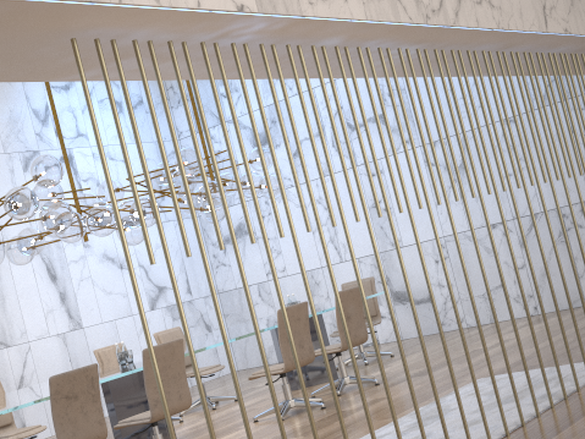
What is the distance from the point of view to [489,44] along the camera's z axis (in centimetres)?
785

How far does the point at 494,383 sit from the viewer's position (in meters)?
6.72

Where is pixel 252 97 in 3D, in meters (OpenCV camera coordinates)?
(-0.61, -1.81, 16.22)

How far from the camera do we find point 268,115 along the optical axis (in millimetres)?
16095

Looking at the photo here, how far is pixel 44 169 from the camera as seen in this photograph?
29.4 ft

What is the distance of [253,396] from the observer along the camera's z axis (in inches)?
493

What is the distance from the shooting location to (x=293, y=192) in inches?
629

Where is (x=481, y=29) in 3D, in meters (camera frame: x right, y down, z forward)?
(1.21, -1.21, 7.18)

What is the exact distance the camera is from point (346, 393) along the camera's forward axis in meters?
10.8

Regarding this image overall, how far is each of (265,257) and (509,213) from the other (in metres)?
3.92

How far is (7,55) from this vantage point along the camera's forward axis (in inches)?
182

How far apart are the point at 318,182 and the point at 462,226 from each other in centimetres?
229

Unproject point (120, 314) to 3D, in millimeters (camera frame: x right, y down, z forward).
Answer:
(-2431, 1346, 15130)

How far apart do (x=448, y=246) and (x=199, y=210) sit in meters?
3.93

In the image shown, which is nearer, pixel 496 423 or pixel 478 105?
pixel 496 423

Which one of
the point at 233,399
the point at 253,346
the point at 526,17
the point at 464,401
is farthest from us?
the point at 253,346

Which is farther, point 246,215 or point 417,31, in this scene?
point 417,31

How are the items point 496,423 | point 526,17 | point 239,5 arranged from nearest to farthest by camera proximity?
point 239,5
point 496,423
point 526,17

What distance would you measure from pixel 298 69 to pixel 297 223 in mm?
9257

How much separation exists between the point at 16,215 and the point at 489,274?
7.53 metres

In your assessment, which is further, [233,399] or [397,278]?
[397,278]

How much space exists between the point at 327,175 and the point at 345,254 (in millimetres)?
1160

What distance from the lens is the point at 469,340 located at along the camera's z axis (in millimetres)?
12969
